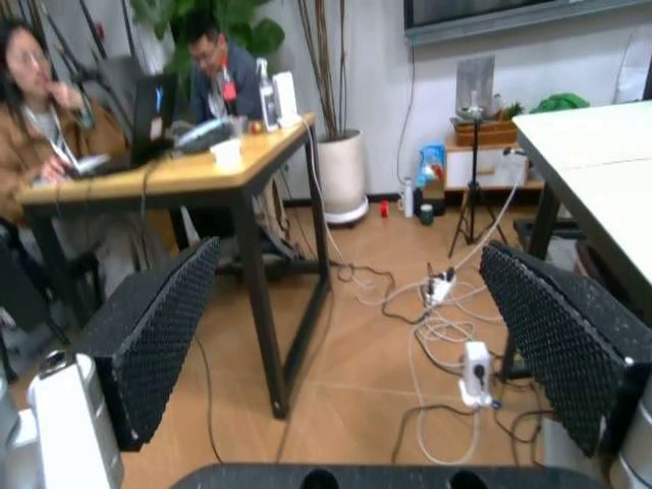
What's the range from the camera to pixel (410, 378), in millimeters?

1300 mm.

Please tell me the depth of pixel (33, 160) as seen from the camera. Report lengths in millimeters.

1292 mm.

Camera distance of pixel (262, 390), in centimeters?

136.5 cm.

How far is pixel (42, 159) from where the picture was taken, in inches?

51.8 in.

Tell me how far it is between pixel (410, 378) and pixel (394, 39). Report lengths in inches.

71.2 in.

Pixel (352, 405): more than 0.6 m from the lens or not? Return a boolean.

True

